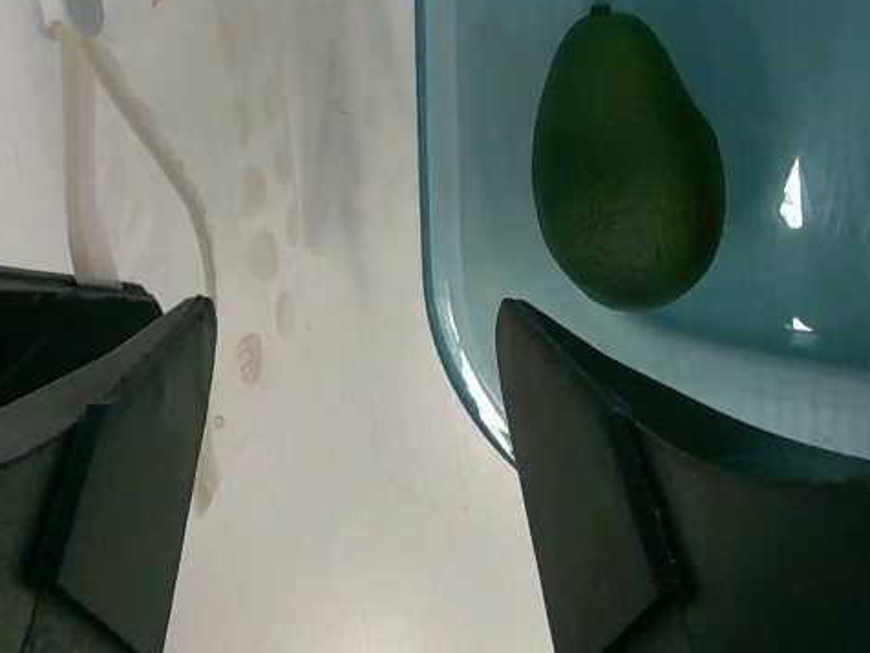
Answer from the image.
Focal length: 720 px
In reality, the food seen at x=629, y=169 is 6 centimeters wide.
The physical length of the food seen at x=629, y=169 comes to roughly 9 centimeters.
